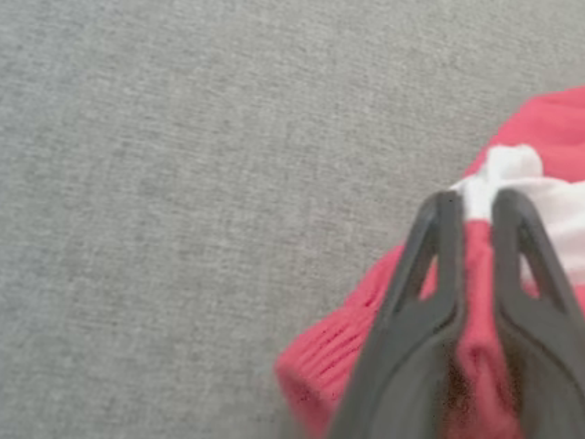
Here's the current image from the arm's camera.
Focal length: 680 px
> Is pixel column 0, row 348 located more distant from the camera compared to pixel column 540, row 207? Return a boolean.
true
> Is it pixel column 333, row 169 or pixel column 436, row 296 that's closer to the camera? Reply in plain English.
pixel column 436, row 296
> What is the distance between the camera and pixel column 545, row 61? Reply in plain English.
Its depth is about 24.0 cm.
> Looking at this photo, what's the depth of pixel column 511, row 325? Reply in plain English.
About 7.7 cm from the camera.
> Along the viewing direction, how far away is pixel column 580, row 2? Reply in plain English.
Roughly 28.3 cm from the viewpoint.
